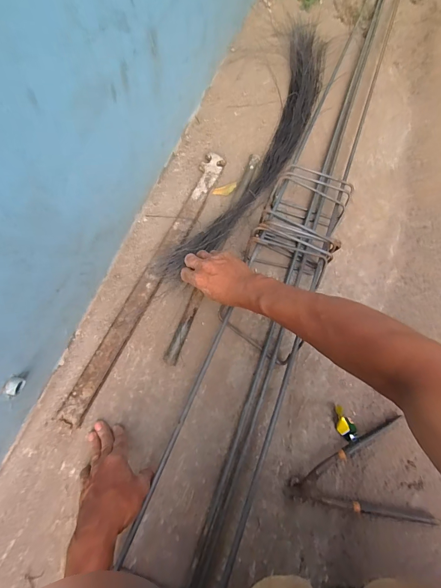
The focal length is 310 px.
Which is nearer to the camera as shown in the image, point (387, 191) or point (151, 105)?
point (151, 105)

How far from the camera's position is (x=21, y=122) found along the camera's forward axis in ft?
0.957

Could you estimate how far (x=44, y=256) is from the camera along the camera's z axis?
387 mm

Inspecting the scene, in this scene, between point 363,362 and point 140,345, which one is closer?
point 363,362

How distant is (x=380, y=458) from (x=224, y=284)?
1.239 feet

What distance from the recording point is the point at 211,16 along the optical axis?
0.664 meters

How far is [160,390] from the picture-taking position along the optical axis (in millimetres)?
519

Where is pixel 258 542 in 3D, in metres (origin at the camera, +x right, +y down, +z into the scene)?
(0.056, 0.364, 0.453)

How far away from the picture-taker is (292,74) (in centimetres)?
82.4

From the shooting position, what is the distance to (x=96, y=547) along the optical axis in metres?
0.318

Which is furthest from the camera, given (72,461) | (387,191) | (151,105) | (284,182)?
(387,191)

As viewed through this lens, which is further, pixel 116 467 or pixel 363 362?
pixel 116 467

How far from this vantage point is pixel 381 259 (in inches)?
25.56

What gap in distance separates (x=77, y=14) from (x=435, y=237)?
0.720 metres

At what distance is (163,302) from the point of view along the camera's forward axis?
57.3 centimetres

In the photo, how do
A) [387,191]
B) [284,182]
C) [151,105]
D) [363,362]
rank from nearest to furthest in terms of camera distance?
1. [363,362]
2. [151,105]
3. [284,182]
4. [387,191]

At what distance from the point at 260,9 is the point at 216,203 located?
27.59 inches

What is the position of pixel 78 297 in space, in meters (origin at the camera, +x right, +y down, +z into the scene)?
(-0.234, 0.005, 0.510)

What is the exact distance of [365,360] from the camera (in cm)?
32.3

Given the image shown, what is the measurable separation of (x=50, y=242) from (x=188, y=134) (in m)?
0.479

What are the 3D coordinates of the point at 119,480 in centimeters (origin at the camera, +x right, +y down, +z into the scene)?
(-12.3, 22.7, 37.8)

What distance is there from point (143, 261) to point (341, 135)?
1.895 ft

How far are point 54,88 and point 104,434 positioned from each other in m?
0.453
